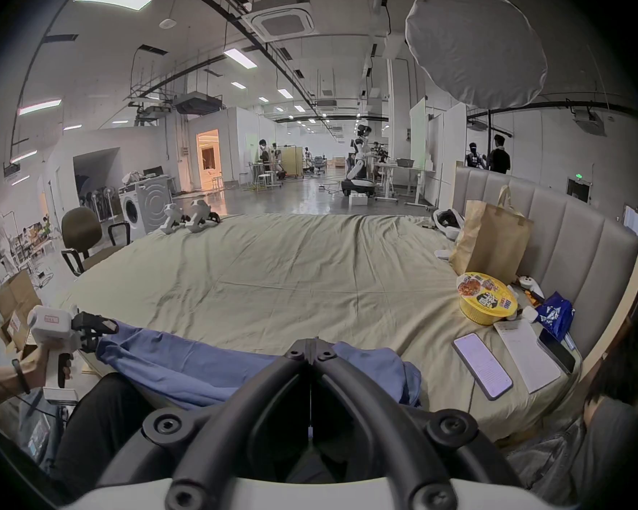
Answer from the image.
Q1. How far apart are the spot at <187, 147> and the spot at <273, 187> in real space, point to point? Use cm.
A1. around 424.6 cm

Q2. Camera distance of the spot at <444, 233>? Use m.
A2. around 0.883 m

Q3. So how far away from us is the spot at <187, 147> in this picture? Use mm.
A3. around 6056 mm

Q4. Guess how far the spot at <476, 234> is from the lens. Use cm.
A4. around 47.5 cm

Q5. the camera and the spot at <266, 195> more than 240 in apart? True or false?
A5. false

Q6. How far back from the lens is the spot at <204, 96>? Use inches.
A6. around 185.6 in

